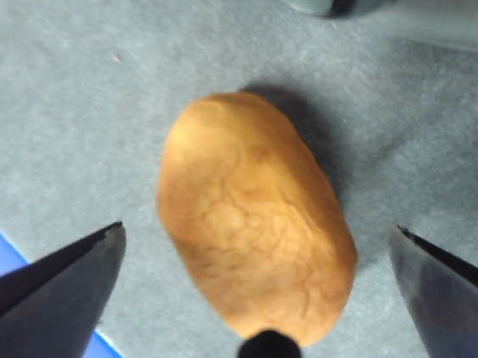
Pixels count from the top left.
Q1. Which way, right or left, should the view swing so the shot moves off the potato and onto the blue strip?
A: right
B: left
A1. B

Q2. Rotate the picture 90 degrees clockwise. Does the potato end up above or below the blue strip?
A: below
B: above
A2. A

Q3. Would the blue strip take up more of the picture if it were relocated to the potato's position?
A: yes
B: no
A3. A

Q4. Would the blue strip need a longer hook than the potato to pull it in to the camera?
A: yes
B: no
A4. A

